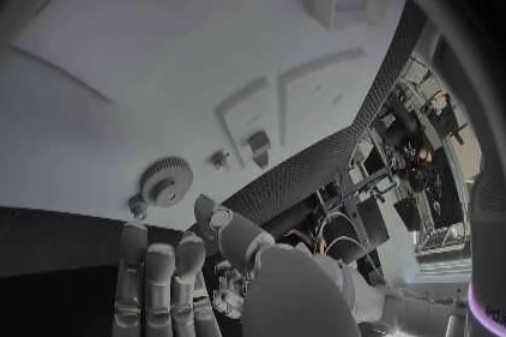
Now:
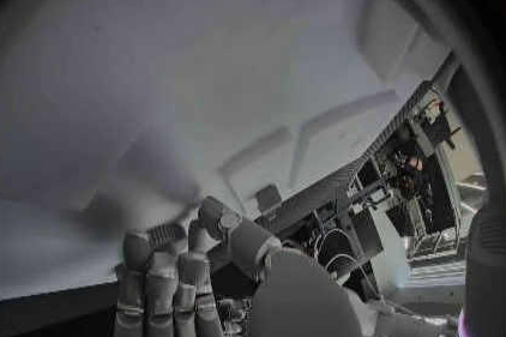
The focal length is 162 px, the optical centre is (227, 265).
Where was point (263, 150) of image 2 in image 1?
[247, 92]
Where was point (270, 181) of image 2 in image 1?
[260, 126]
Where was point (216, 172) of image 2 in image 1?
[210, 113]
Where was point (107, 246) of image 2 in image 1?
[124, 166]
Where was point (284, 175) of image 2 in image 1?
[273, 126]
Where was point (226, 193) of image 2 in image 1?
[222, 134]
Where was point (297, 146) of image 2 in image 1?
[280, 96]
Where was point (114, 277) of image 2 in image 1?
[125, 210]
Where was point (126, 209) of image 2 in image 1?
[143, 130]
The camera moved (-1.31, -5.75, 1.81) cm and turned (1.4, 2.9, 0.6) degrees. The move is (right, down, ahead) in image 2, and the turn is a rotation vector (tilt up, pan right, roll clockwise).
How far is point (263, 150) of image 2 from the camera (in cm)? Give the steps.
Same point in image 1: (247, 92)
Lens distortion: too large to triangulate
Estimated depth ≈ 9.7 cm
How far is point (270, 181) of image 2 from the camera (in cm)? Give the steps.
Same point in image 1: (260, 126)
Lens distortion: too large to triangulate
Estimated depth ≈ 14.5 cm
